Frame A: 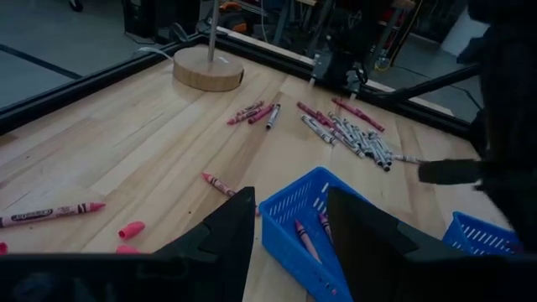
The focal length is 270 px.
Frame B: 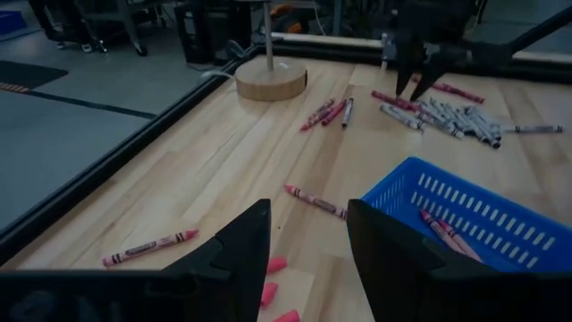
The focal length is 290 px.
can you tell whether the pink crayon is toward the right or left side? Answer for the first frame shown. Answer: left
